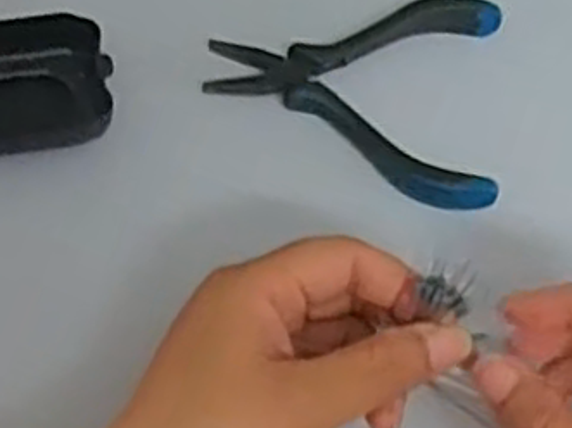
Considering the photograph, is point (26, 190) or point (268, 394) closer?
point (268, 394)

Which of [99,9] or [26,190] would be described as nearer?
[26,190]

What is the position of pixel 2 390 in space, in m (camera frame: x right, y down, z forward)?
(-0.098, 0.062, 0.362)

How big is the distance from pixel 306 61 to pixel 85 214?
0.356ft

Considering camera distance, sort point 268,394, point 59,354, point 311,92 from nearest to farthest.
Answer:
point 268,394, point 59,354, point 311,92

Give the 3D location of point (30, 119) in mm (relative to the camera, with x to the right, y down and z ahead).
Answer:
(-95, -35, 388)

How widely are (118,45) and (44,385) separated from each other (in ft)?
0.44

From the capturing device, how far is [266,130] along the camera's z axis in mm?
407

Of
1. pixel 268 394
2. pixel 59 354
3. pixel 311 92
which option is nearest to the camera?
pixel 268 394

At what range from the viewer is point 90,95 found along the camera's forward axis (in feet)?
1.27

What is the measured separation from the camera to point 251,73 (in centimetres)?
41.9

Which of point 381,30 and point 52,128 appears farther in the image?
point 381,30

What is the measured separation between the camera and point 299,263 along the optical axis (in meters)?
0.32

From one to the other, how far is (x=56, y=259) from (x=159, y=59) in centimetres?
9.0

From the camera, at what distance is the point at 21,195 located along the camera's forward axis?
1.246 ft

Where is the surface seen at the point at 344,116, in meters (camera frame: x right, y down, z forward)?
(0.022, -0.037, 0.405)

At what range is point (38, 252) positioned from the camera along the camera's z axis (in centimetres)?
37.4

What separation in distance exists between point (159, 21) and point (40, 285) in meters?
0.12

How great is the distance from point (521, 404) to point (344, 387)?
0.05 meters

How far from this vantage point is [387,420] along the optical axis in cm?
32.0

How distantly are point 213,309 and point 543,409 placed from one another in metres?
0.10

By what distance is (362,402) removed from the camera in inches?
12.27

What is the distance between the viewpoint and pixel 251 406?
11.84 inches
